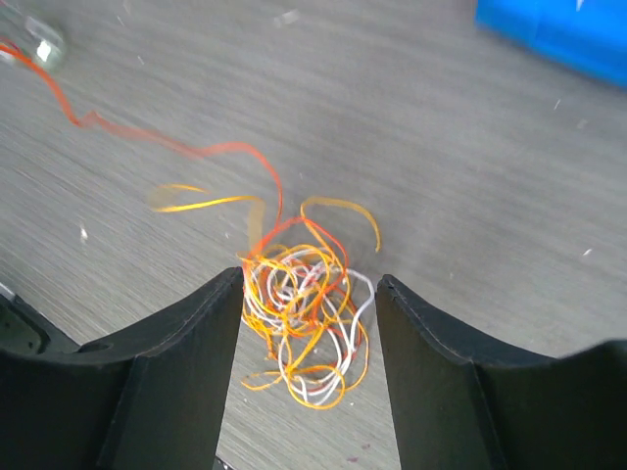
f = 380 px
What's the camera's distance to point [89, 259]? 39 cm.
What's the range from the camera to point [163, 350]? 7 cm.
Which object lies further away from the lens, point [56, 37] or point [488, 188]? Point [56, 37].
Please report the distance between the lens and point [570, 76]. 27 cm.
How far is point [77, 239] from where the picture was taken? 39 cm.
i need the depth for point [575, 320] 26 cm.
